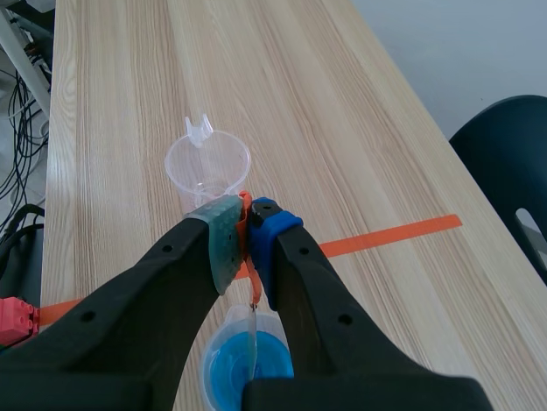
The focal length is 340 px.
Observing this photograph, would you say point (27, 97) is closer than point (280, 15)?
No

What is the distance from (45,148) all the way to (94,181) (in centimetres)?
95.6

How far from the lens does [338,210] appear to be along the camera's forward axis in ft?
1.523

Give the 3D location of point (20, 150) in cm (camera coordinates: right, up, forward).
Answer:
(-88.8, 19.4, 119.7)

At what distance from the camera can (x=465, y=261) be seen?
44.0 cm

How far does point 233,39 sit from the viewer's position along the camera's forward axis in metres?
0.629

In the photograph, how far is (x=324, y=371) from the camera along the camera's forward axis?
0.058 m

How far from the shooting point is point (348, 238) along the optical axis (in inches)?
17.46

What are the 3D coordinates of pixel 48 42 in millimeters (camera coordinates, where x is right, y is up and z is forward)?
(-685, 496, 1034)

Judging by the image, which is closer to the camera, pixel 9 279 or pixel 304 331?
pixel 304 331

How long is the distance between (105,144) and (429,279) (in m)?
0.475

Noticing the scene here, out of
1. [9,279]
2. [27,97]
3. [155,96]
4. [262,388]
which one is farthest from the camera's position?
[27,97]

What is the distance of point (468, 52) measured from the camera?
88.6 centimetres

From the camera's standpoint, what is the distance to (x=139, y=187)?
1.499 ft

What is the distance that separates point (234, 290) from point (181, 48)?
0.446 m

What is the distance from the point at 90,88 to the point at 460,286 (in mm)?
608

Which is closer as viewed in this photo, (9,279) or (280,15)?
(9,279)

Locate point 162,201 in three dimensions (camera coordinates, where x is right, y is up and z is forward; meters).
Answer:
(-0.146, 0.006, 0.451)

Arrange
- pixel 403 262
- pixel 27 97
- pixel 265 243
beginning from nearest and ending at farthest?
pixel 265 243 → pixel 403 262 → pixel 27 97

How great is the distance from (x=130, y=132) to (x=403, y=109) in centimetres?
44.0

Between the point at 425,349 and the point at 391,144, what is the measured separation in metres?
0.299

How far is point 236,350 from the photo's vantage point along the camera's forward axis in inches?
13.55

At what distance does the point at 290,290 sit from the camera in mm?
88
